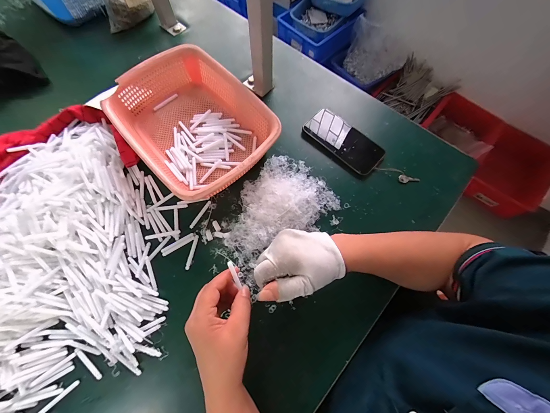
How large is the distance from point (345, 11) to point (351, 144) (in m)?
1.07

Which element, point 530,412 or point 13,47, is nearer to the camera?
point 530,412

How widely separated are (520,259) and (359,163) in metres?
0.26

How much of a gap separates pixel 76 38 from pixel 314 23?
3.410ft

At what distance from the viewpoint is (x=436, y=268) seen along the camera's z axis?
31.4cm

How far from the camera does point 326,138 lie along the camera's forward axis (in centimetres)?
45.8

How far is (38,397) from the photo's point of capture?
0.32 metres

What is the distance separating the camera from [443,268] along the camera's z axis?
1.031 feet

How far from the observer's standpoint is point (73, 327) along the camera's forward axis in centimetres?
35.3

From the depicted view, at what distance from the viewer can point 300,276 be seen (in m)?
0.28

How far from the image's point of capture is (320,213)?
0.42 m

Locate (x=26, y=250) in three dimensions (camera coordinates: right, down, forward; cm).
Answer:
(-38.7, 6.9, 36.2)

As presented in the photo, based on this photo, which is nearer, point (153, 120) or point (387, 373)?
point (387, 373)

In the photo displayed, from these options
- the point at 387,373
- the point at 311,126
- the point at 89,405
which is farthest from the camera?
the point at 311,126

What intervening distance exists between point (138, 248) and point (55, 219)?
140 mm

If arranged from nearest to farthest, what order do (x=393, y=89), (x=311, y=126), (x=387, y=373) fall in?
(x=387, y=373)
(x=311, y=126)
(x=393, y=89)

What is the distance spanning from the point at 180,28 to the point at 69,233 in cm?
52.4

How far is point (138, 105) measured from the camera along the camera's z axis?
1.524ft

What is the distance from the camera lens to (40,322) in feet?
1.15

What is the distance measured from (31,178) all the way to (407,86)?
1.45 meters

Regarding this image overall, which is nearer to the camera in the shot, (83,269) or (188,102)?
(83,269)

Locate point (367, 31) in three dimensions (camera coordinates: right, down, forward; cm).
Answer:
(41.4, -78.7, 104.5)

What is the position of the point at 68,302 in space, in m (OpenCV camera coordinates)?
(-0.320, 0.148, 0.360)
